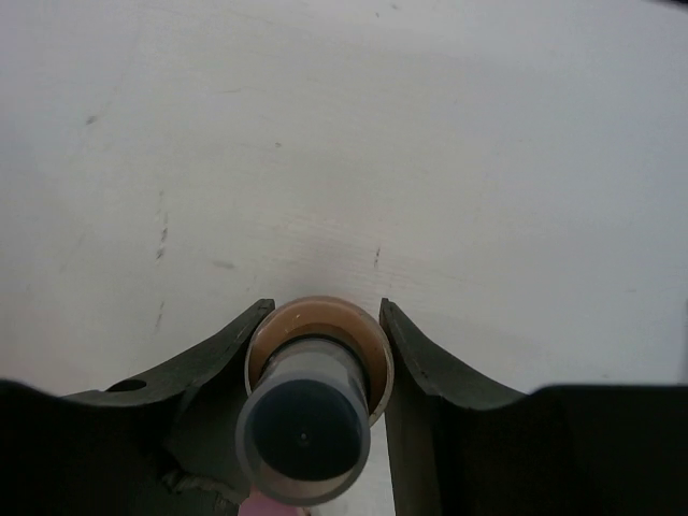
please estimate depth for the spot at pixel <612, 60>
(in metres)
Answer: 0.253 metres
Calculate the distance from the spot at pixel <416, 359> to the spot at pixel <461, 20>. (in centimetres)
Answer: 23.1 centimetres
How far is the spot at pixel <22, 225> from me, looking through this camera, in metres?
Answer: 0.215 metres
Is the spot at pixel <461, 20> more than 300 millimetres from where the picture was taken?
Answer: No
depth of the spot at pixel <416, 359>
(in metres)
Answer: 0.092 metres
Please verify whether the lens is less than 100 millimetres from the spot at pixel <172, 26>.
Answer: No
